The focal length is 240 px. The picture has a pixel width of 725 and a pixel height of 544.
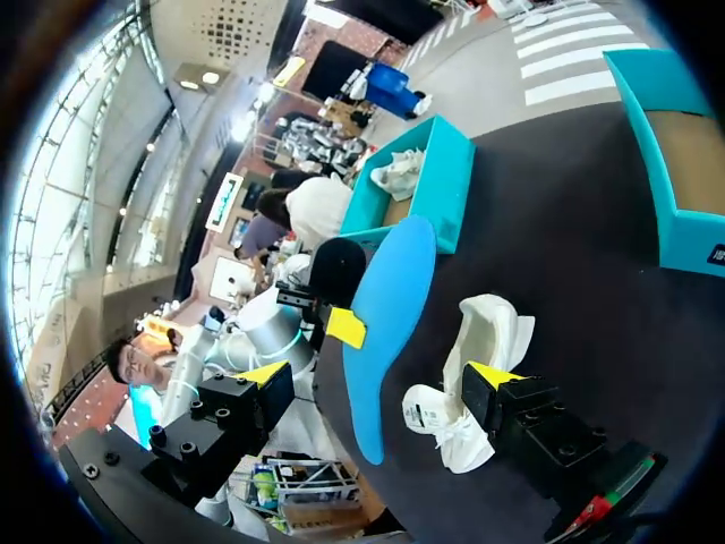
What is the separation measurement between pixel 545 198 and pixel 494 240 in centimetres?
13.1

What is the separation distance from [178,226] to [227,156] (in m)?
2.440

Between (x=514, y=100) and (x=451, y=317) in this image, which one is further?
(x=514, y=100)

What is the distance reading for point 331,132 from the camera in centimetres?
386.1

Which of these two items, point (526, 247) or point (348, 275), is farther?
point (526, 247)

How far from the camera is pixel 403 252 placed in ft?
0.605

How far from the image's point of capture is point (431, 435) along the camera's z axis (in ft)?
1.288

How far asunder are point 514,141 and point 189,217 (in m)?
7.786

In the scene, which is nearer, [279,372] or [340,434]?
[279,372]

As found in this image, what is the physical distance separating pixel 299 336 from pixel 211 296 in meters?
7.355

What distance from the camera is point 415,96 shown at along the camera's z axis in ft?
8.193

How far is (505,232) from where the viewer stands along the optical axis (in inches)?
15.40

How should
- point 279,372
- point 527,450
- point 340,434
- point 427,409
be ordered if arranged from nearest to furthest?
point 527,450, point 279,372, point 427,409, point 340,434

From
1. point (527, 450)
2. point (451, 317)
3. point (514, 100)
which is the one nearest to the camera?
point (527, 450)

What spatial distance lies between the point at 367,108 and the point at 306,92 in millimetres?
2055

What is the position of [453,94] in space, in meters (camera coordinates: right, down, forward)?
(0.846, -2.073, 1.997)

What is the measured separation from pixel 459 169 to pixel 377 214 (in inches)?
14.32

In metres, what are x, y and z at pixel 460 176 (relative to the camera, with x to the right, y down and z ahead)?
(0.185, -0.231, 0.481)

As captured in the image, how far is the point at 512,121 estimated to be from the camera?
1284 millimetres

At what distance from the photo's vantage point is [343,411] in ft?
2.248

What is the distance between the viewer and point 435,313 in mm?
495

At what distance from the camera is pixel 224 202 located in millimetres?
5633

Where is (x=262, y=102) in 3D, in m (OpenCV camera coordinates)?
(-3.143, -4.767, 4.569)
